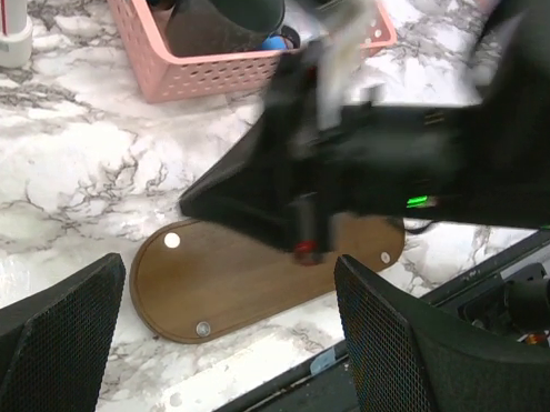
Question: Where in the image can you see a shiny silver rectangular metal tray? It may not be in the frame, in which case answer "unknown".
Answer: unknown

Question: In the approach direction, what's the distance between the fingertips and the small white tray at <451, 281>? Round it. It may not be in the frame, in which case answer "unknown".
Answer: unknown

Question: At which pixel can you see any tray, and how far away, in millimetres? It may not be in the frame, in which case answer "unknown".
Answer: <222, 288>, 367mm

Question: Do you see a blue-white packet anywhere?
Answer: No.

